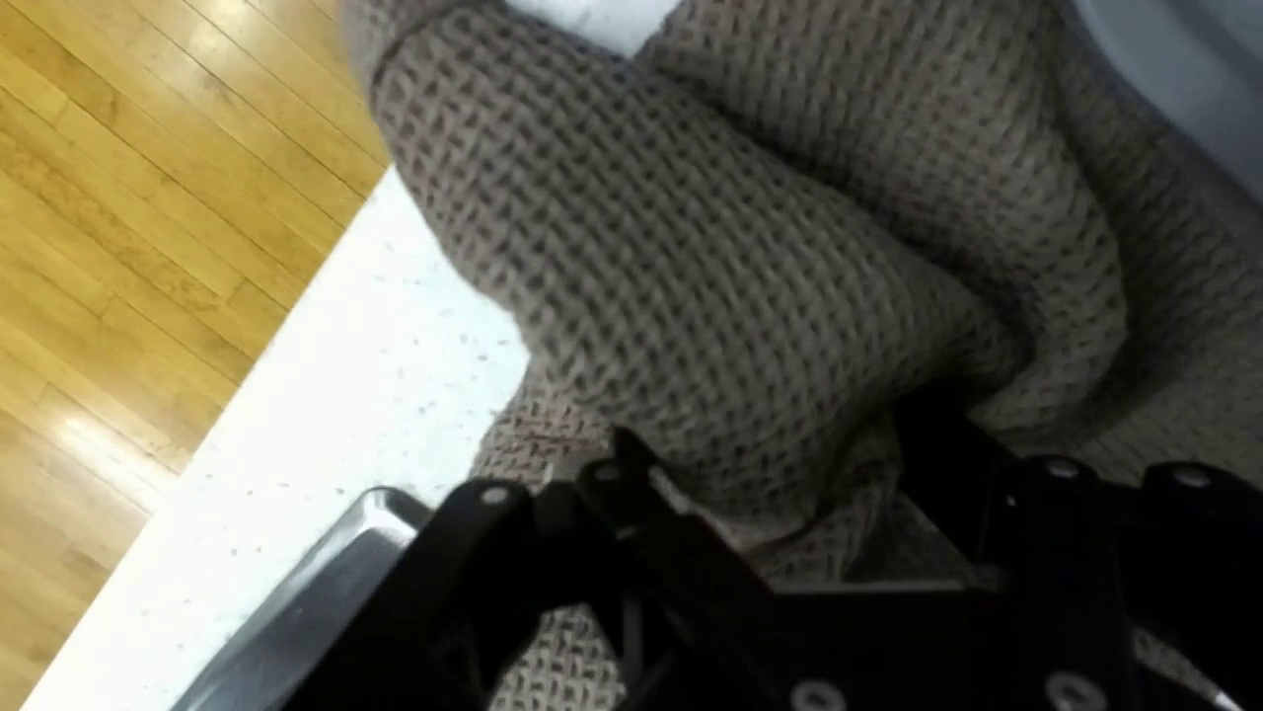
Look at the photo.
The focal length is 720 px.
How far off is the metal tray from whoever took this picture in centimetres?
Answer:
approx. 22.2 centimeters
